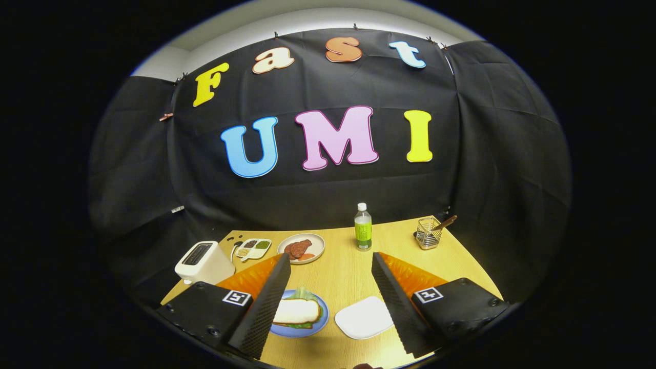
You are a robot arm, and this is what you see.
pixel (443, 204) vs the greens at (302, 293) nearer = The greens at (302, 293).
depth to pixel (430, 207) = 86.6 centimeters.
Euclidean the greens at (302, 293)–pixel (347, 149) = 69.2 centimeters.
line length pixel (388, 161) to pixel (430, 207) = 41.4 centimeters.
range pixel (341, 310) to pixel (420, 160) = 82.9 centimeters.
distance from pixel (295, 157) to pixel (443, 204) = 89.9 centimeters.
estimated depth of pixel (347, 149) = 76.6 centimeters.
